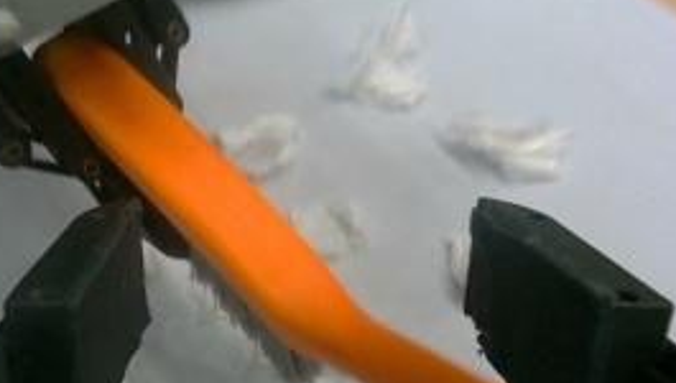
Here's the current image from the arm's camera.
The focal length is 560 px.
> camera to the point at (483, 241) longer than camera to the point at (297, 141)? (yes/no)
No
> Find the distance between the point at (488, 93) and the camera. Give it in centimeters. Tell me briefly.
33.6 centimetres or so.
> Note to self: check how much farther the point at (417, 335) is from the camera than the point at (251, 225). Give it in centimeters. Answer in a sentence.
The gap is 12.3 centimetres.
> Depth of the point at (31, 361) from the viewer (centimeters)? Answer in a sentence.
The point at (31, 361) sits about 6.3 centimetres away.
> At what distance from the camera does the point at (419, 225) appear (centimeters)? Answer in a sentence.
The point at (419, 225) sits about 28.0 centimetres away.
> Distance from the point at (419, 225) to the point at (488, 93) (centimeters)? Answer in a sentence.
It comes to 10.3 centimetres.
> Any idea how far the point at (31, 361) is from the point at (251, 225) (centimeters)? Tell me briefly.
Close to 6.6 centimetres.
